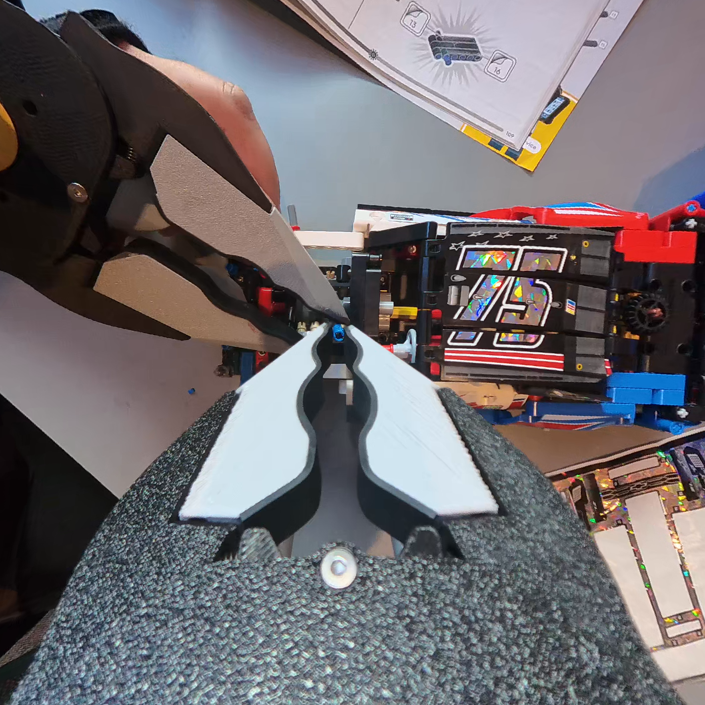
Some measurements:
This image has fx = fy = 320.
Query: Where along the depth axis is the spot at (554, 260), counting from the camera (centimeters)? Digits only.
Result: 15.3
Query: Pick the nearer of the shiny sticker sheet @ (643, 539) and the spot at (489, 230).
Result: spot at (489, 230)
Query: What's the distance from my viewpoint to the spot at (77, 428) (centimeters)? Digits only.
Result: 22.2
